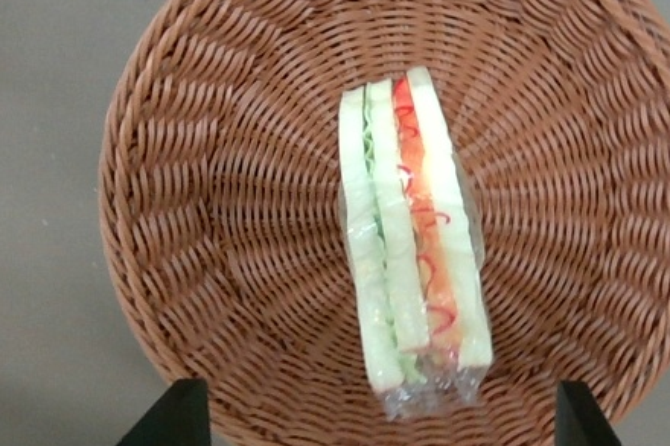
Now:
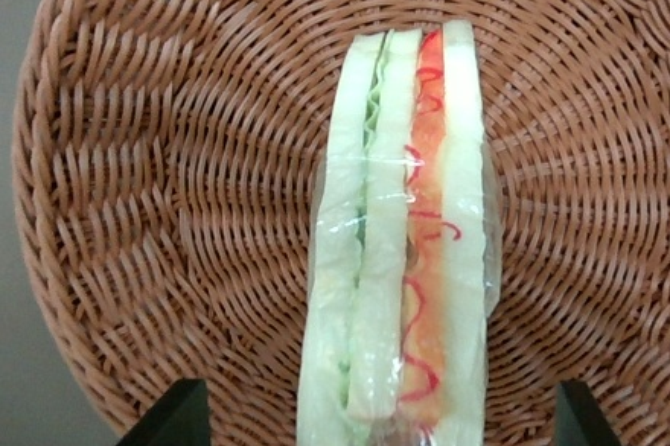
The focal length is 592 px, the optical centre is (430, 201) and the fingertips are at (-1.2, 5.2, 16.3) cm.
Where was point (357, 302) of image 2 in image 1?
[388, 276]
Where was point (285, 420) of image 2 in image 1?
[342, 401]
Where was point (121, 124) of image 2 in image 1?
[174, 192]
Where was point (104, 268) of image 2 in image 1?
[181, 306]
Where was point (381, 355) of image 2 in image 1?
[413, 306]
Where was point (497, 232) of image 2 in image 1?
[476, 214]
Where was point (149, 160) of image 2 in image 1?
[198, 217]
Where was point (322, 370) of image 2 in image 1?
[375, 325]
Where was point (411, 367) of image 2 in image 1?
[435, 312]
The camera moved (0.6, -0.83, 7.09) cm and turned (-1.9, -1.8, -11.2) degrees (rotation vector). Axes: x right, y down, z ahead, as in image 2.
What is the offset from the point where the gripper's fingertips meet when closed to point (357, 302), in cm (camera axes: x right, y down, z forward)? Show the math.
Match in image 1: (388, 276)
Lens distortion: small
With the camera's turn undone = (388, 276) rotated by (1.9, 1.8, 11.2) degrees = (395, 248)
Parallax in y = 248 − 302 = -54 px
Pixels from centre = 248 − 201 = 47 px
Depth = (focal length × move down − pixels from centre × move ahead) ÷ parallax = (592 × (-0.83) − 47 × 7.09) ÷ (-54) = (-491.36 − 333.23) ÷ (-54) = -824.59 ÷ (-54) = 15.3 cm
Right of the camera = (x − centre x) × depth ÷ focal length = (357 − 430) × 15.3 ÷ 592 = -1.9 cm
Down from the camera = (y − centre y) × depth ÷ focal length = (302 − 201) × 15.3 ÷ 592 = 2.6 cm
From the fingertips = (right, down, depth) − fingertips = (-1.9, 2.6, 15.3) − (-1.2, 5.2, 16.3) = (-0.7, -2.6, -1.0) cm
If I closed now, would that point be between the fingertips? no
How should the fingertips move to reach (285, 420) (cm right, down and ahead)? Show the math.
Match in image 1: (342, 401)
Lens distortion: small
With the camera's turn undone = (342, 401) rotated by (1.9, 1.8, 11.2) degrees = (327, 360)
Parallax in y = 360 − 420 = -60 px
Pixels from centre = 360 − 201 = 159 px
Depth = (focal length × move down − pixels from centre × move ahead) ÷ parallax = (592 × (-0.83) − 159 × 7.09) ÷ (-60) = (-491.36 − 1127.31) ÷ (-60) = -1618.67 ÷ (-60) = 27.0 cm
Right of the camera = (x − centre x) × depth ÷ focal length = (285 − 430) × 27.0 ÷ 592 = -6.6 cm
Down from the camera = (y − centre y) × depth ÷ focal length = (420 − 201) × 27.0 ÷ 592 = 10.0 cm
From the fingertips = (right, down, depth) − fingertips = (-6.6, 10.0, 27.0) − (-1.2, 5.2, 16.3) = (-5.4, 4.8, 10.7) cm
If I closed now, would that point be between the fingertips? no
